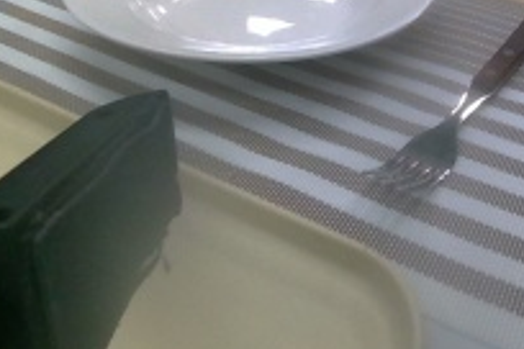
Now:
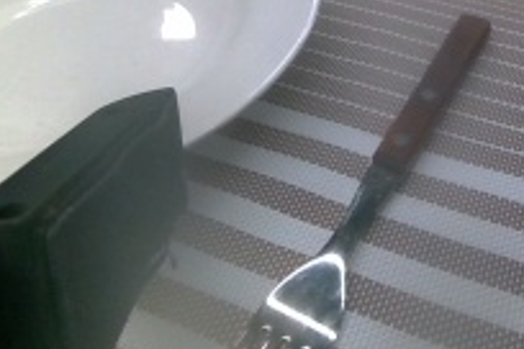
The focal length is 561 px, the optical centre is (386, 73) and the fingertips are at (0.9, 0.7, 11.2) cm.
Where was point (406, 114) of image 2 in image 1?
[492, 61]
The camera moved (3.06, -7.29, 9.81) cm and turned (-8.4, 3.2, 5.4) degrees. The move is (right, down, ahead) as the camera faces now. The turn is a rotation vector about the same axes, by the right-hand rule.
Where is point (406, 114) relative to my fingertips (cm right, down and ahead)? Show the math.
Same point in image 1: (492, 61)
Lens distortion: small
With the camera's turn undone = (492, 61) rotated by (8.4, -3.2, -5.4) degrees = (456, -30)
Shift in y = -30 − 114 = -144 px
Pixels from centre = -30 − 73 = -103 px
Depth = (focal length × move down − pixels from centre × move ahead) / shift = (561 × (-7.29) − (-103) × 9.81) / (-144) = (-4089.69 − (-1010.43)) / (-144) = -3079.26 / (-144) = 21.4 cm
Right of the camera = (x − centre x) × depth / focal length = (406 − 386) × 21.4 / 561 = 0.8 cm
Down from the camera = (y − centre y) × depth / focal length = (114 − 73) × 21.4 / 561 = 1.6 cm
Offset = (right, down, depth) − fingertips = (0.8, 1.6, 21.4) − (0.9, 0.7, 11.2) = (-0.1, 0.9, 10.2) cm
If I closed now, would that point be between the fingertips? no
